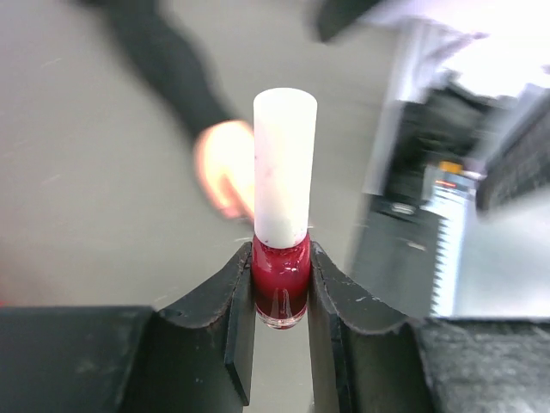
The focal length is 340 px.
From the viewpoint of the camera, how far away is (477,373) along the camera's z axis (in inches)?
1.17

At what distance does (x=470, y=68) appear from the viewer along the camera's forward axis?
1.098 feet

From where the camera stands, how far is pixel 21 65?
456 millimetres

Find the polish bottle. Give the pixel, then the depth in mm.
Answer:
[280, 275], 104 mm

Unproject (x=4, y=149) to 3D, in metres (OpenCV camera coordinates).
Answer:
(-0.336, -0.071, 0.406)

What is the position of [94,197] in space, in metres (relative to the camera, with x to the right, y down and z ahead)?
(-0.222, -0.011, 0.398)

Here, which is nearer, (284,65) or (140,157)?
(140,157)

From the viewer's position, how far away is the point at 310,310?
0.12 metres

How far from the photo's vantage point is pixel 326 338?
0.242ft

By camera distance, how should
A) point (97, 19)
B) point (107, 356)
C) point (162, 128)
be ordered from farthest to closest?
point (97, 19)
point (162, 128)
point (107, 356)

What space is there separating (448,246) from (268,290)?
400mm

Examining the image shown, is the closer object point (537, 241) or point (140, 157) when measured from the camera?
point (140, 157)

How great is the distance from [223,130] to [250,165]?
0.183 ft

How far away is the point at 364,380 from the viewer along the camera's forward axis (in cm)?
5.3

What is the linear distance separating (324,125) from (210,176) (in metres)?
0.19

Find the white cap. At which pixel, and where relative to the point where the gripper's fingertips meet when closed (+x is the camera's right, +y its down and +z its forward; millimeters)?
(284, 163), offset (0, -29, -70)

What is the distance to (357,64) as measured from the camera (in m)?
0.55

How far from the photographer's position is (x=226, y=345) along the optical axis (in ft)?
0.23

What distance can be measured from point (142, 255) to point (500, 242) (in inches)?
18.28
